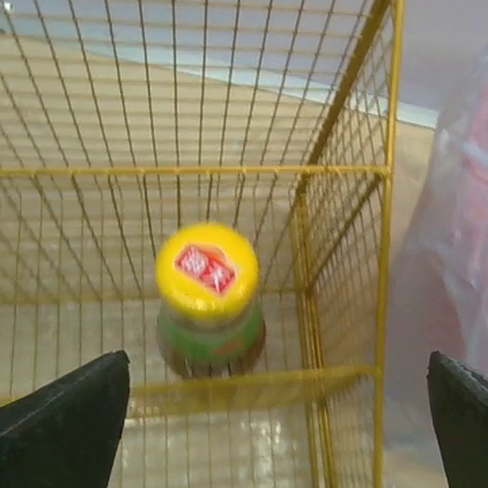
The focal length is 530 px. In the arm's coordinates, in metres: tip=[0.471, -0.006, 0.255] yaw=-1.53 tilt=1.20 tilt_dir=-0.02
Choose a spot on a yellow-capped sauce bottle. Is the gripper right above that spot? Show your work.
Yellow-capped sauce bottle: pixel (208, 322)
Spot straight below the gripper: (230, 427)
Offset right in the picture ≈ -0.019 m
Offset up in the picture ≈ 0.019 m
Picture right, in the arm's axes = (cos(yaw), sin(yaw)) = (cos(-1.53), sin(-1.53)) = (0.041, -0.999)
Picture up, in the arm's axes = (-sin(yaw), cos(yaw)) = (0.999, 0.041)
Move = offset right * picture right + offset up * picture up = -0.019 * (0.041, -0.999) + 0.019 * (0.999, 0.041) = (0.018, 0.020) m
Target = tip + move = (0.471, -0.006) + (0.018, 0.020) = (0.489, 0.014) m
Distance to move = sqrt(0.018^2 + 0.020^2) = 0.027 m
Lined up (within 0.02 m)? 0.027 >= 0.02, so no
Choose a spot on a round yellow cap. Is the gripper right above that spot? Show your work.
Round yellow cap: pixel (206, 264)
Spot straight below the gripper: (230, 427)
Offset right in the picture ≈ -0.022 m
Offset up in the picture ≈ 0.036 m
Picture right, in the arm's axes = (cos(yaw), sin(yaw)) = (cos(-1.53), sin(-1.53)) = (0.041, -0.999)
Picture up, in the arm's axes = (-sin(yaw), cos(yaw)) = (0.999, 0.041)
Move = offset right * picture right + offset up * picture up = -0.022 * (0.041, -0.999) + 0.036 * (0.999, 0.041) = (0.035, 0.023) m
Target = tip + move = (0.471, -0.006) + (0.035, 0.023) = (0.506, 0.017) m
Distance to move = sqrt(0.035^2 + 0.023^2) = 0.042 m
Lined up (within 0.02 m)? 0.042 >= 0.02, so no
